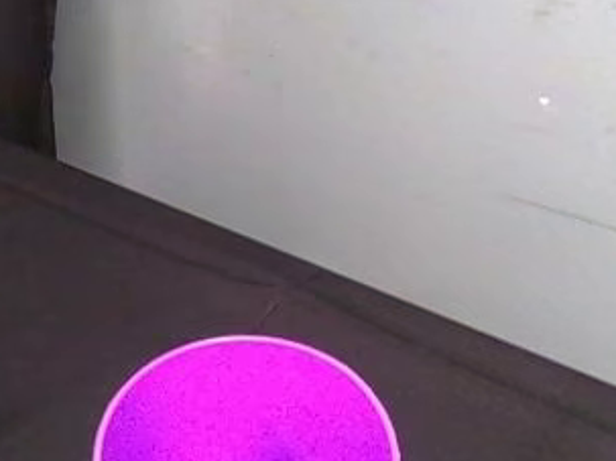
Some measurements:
I'd like the distance from the camera to the surface at x=576, y=315.
Options: 35.1 cm | 310.4 cm | 150.1 cm | 72.6 cm
=> 72.6 cm
What's the depth of the surface at x=415, y=370 in this frame?
Options: 43.5 cm | 63.6 cm | 29.7 cm | 93.1 cm
=> 43.5 cm
Quick one: the surface at x=104, y=267 or the surface at x=513, y=94, which is farther out from the camera?
Options: the surface at x=513, y=94 | the surface at x=104, y=267
=> the surface at x=513, y=94
Find the distance between the surface at x=255, y=275 and the camera.
Options: 50.1 cm | 74.8 cm
=> 50.1 cm
The surface at x=179, y=392: less than 40 cm from camera?
Options: Yes | No
=> Yes
Under 16 cm from the camera, the surface at x=45, y=433?
Options: No | Yes
=> No
